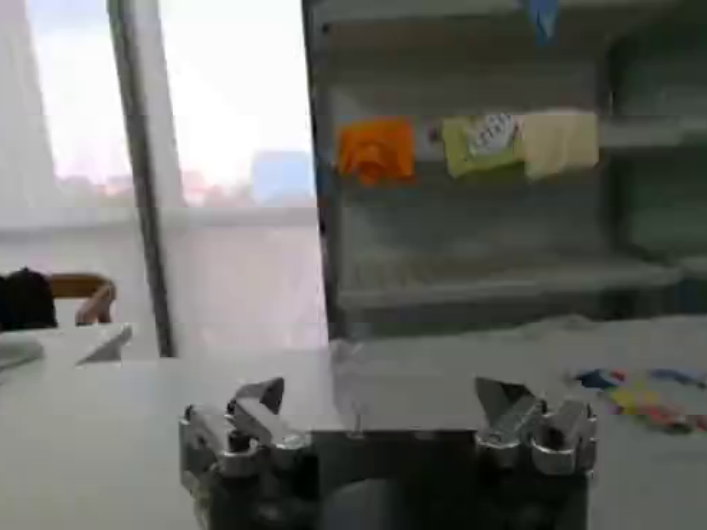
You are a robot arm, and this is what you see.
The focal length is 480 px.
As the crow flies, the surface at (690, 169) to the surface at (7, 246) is 2.32 m.
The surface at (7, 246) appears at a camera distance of 1.85 m.
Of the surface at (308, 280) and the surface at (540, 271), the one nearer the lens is the surface at (540, 271).
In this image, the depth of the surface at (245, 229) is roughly 1.79 m.
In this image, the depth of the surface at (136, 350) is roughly 1.91 m.
